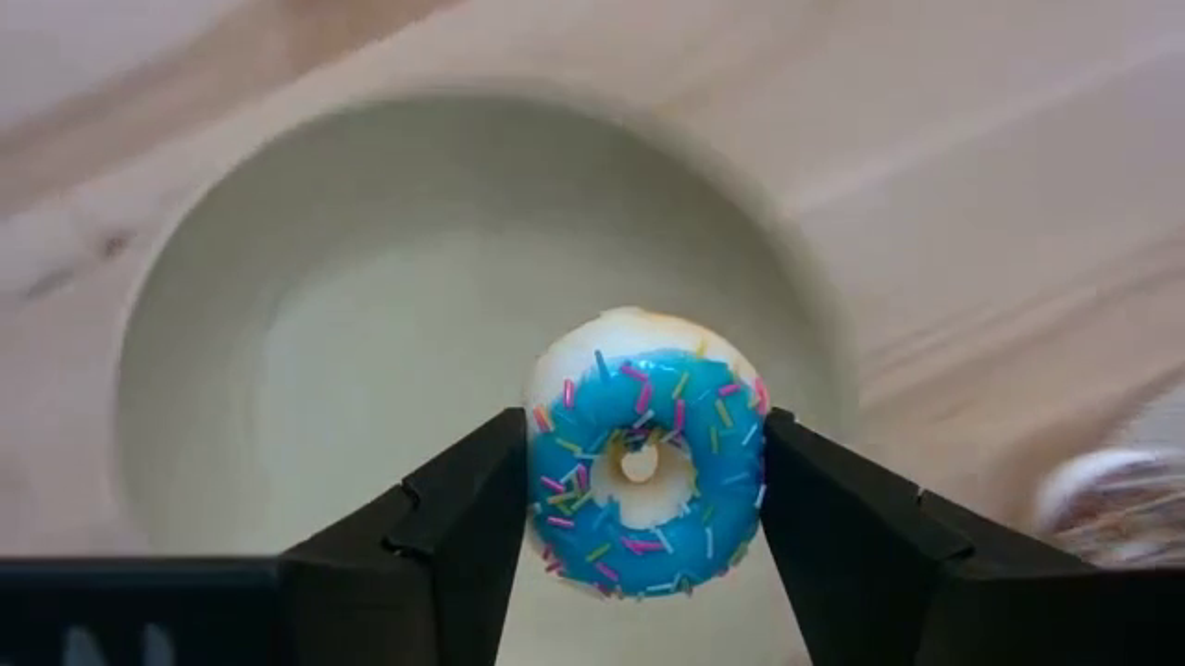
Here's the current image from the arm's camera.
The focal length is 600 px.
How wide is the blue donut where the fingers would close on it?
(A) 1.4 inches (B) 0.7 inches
A

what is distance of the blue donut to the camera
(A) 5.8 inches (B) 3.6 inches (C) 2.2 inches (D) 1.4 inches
B

